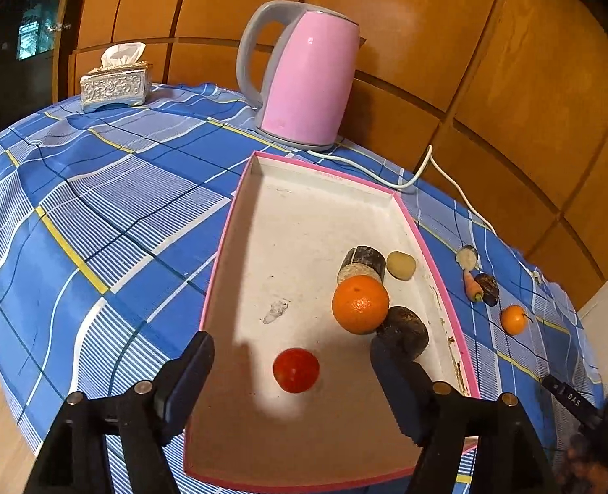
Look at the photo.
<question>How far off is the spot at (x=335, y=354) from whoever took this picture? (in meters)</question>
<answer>0.160</answer>
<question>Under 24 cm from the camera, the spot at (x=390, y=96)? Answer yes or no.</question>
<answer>no</answer>
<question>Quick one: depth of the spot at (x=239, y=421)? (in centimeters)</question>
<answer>11.1</answer>
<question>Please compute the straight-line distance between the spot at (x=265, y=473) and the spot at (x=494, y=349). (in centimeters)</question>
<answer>27.6</answer>
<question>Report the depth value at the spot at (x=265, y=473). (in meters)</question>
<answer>0.093</answer>
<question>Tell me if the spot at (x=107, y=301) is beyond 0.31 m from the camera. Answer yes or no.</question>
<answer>no</answer>
